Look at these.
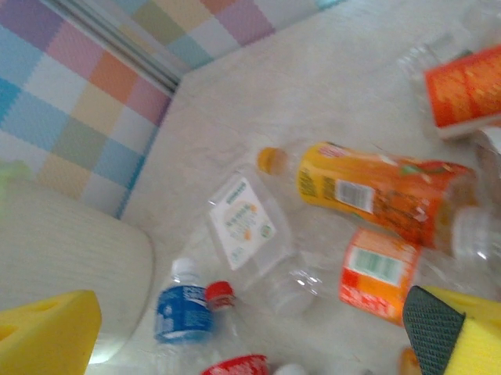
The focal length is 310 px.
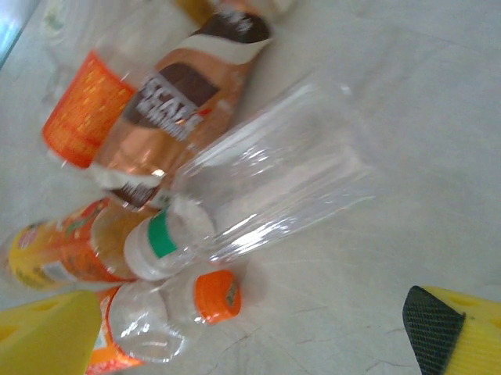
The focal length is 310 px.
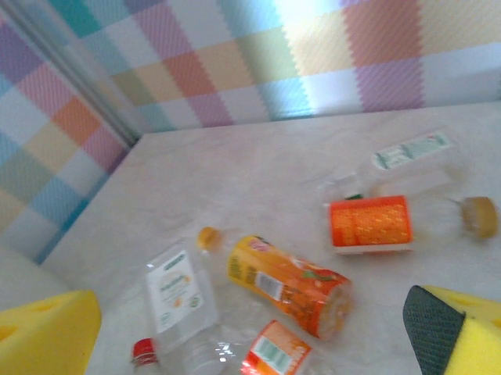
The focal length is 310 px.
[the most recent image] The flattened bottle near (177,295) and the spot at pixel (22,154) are 20.4in apart.
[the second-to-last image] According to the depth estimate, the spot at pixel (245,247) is 6.0in from the camera.
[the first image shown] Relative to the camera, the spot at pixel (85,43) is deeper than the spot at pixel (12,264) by 12.9in.
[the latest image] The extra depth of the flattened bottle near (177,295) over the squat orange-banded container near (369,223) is 2.0in.
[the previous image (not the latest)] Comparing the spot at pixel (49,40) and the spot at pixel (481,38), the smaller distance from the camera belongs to the spot at pixel (481,38).
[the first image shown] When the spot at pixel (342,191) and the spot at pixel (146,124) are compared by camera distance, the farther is the spot at pixel (146,124).
